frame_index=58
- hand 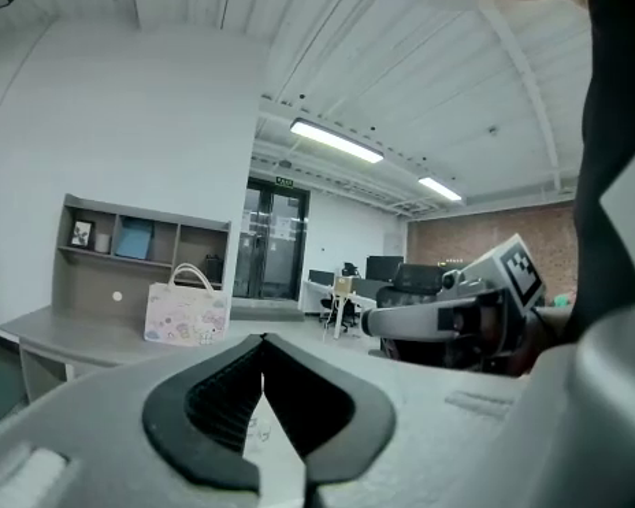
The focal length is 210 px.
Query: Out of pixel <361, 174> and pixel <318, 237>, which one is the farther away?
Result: Pixel <318, 237>, I'd say.
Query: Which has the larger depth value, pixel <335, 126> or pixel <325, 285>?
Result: Farther: pixel <325, 285>
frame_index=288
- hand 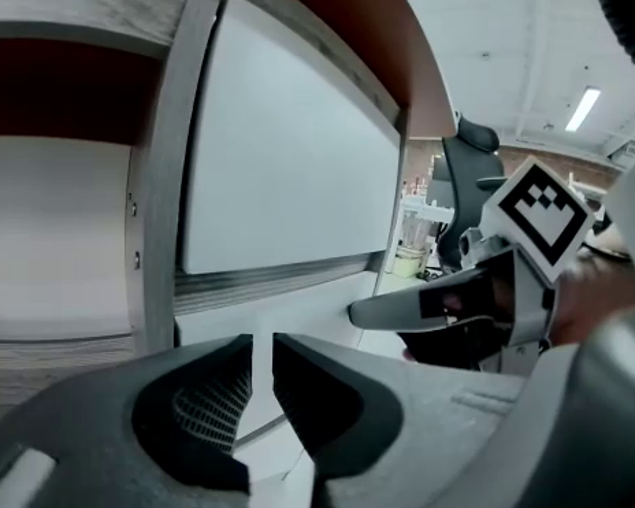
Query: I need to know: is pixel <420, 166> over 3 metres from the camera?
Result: yes
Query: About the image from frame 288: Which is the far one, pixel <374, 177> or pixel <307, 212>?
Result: Looks like pixel <374, 177>.
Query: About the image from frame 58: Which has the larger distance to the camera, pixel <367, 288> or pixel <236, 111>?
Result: Pixel <367, 288>.
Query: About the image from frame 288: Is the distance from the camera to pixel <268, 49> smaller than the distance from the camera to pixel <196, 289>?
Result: yes
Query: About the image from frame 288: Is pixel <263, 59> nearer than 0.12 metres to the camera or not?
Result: yes
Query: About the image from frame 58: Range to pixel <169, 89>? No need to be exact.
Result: That's 0.8 metres.
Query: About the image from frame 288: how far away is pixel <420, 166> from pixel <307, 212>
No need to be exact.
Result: They're about 5.8 metres apart.
